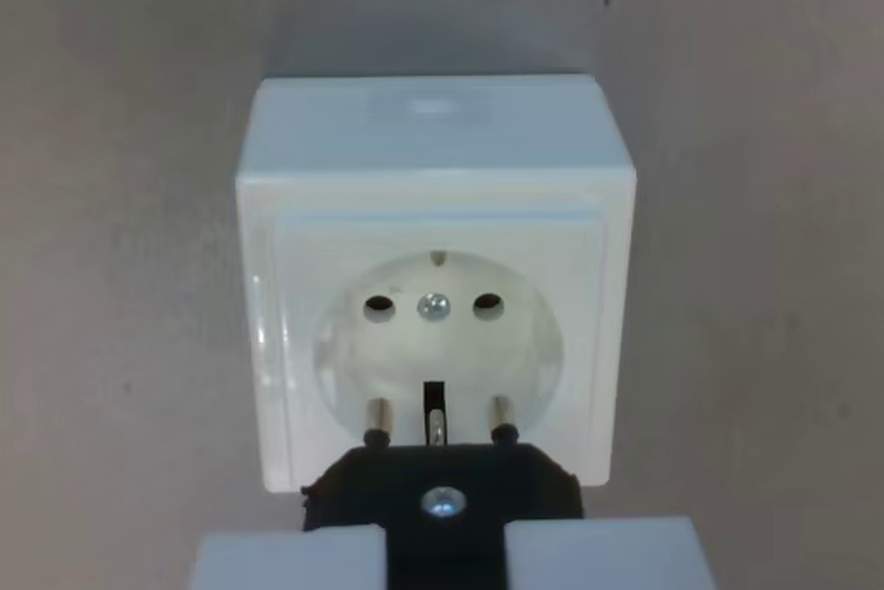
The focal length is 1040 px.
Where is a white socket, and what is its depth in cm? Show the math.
Location: (410, 200)
Opposite edges: (246, 286), (624, 280)
Apparent size = √((624 − 246)² + (286 − 280)²) = 378 px
Actual size ≈ 5.8 cm
Distance from the camera = focal length × actual size / apparent size = 1040 × 5.8 / 378 = 16.0 cm
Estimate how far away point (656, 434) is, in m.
0.23
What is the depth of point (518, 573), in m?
0.10
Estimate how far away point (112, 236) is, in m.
0.21
